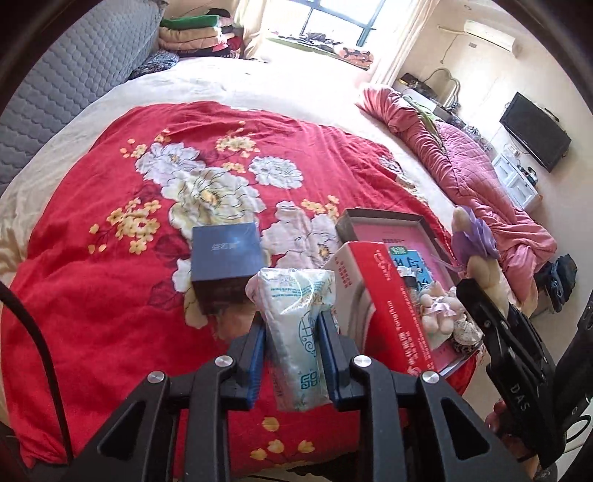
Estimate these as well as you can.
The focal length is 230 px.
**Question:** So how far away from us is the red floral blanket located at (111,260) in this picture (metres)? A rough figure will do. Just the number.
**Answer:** 0.23

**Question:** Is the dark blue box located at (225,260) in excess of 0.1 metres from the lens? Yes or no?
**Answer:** Yes

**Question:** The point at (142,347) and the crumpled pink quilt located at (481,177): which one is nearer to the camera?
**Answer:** point at (142,347)

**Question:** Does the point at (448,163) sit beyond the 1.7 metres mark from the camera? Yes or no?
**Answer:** No

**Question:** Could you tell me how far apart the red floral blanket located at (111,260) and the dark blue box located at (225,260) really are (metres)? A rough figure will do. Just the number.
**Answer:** 0.17

